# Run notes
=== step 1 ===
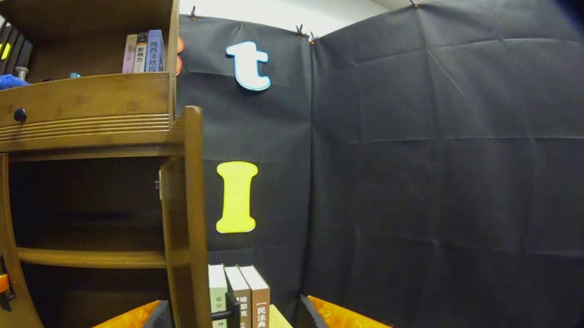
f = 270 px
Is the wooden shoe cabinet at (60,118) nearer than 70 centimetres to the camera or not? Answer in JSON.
{"estimate": true}
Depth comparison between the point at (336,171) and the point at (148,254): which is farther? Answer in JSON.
{"estimate": "point at (336,171)"}
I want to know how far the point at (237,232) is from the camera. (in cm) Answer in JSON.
{"estimate_cm": 104.3}
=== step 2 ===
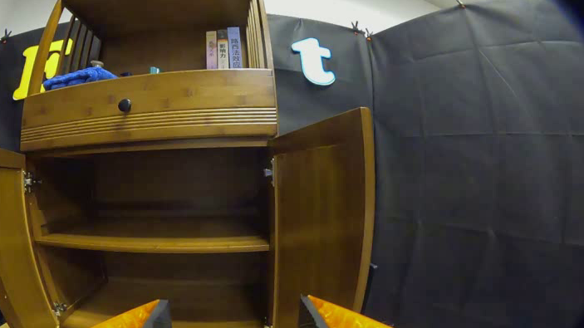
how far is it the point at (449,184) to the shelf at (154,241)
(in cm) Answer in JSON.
{"estimate_cm": 101.3}
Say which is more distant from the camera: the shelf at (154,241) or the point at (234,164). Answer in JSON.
{"estimate": "point at (234,164)"}
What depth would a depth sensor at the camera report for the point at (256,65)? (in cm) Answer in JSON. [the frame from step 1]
{"estimate_cm": 113.9}
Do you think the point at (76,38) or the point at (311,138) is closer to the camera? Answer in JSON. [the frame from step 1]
{"estimate": "point at (76,38)"}
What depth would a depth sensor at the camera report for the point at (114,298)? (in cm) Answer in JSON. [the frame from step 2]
{"estimate_cm": 57.2}
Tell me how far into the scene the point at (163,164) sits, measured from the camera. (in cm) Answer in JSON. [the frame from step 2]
{"estimate_cm": 79.9}
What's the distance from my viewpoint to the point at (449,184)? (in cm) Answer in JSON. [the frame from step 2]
{"estimate_cm": 91.3}
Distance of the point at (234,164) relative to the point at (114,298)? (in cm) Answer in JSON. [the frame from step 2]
{"estimate_cm": 64.5}
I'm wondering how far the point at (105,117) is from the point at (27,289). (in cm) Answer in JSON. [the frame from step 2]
{"estimate_cm": 44.7}
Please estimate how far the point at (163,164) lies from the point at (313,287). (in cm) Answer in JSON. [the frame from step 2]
{"estimate_cm": 68.9}
